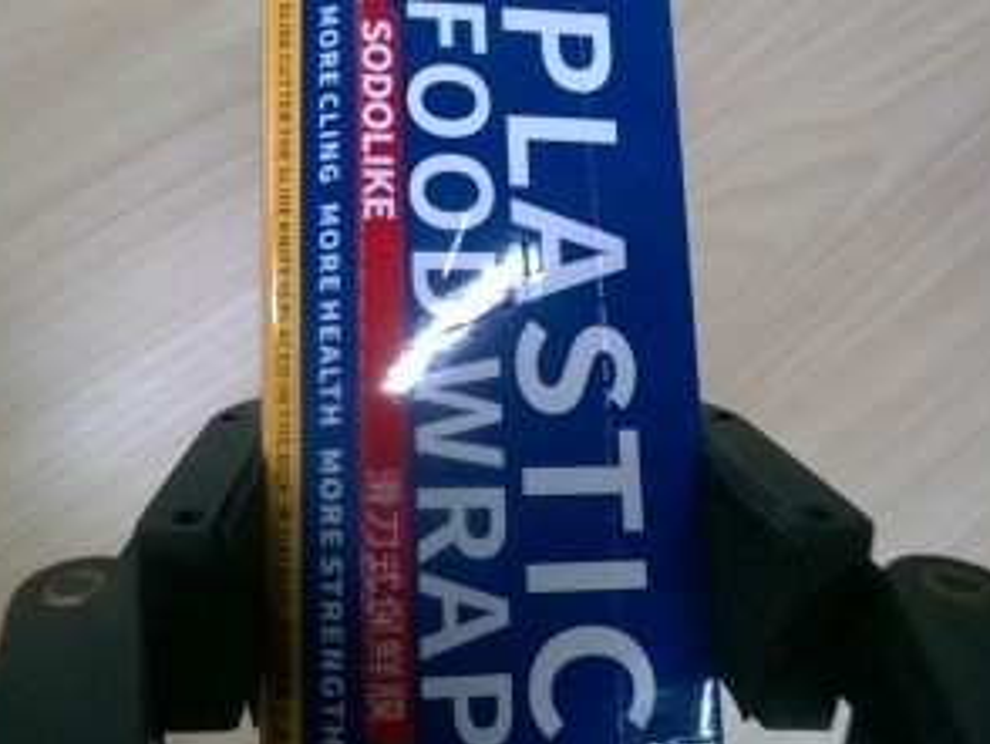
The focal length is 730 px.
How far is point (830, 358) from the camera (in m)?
0.26
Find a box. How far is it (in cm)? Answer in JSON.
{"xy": [493, 664], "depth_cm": 8.0}
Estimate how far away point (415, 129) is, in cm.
9.0
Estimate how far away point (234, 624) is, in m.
0.07
